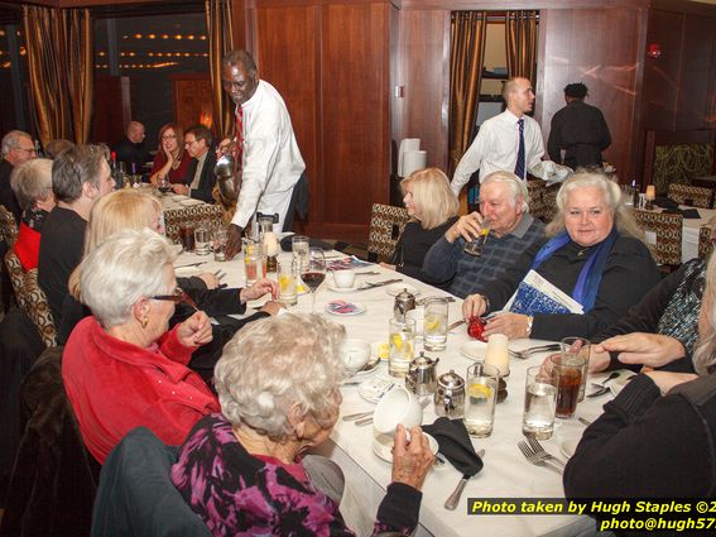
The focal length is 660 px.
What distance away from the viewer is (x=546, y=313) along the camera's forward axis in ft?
8.29

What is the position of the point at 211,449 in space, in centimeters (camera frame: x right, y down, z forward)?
(-28, 35, 126)

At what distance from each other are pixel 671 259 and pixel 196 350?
3260 millimetres

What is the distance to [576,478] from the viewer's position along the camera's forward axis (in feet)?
4.53

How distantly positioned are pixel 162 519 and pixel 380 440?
67cm

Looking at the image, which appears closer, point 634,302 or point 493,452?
point 493,452

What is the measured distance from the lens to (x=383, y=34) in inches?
281

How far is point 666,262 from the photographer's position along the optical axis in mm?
4338

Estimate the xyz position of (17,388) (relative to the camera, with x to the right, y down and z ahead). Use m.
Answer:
(-1.11, 0.39, 2.13)

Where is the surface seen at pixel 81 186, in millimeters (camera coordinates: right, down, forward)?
(-1308, -388, 3088)

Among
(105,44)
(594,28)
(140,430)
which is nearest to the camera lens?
(140,430)

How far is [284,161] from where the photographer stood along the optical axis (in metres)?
4.60

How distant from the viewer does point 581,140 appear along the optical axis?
23.0ft

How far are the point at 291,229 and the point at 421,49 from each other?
3.82 metres

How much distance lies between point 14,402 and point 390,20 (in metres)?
6.12

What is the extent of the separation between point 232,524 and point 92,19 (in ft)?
28.1

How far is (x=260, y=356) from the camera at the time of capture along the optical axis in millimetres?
1325

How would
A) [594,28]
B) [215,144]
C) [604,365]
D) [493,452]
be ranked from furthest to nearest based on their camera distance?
1. [594,28]
2. [215,144]
3. [604,365]
4. [493,452]

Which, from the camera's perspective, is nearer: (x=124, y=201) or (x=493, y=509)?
(x=493, y=509)

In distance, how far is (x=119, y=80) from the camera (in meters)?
9.80

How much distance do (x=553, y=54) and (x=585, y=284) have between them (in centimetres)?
606

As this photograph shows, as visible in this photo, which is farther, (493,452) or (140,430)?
(493,452)

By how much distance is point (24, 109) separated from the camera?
34.2 ft
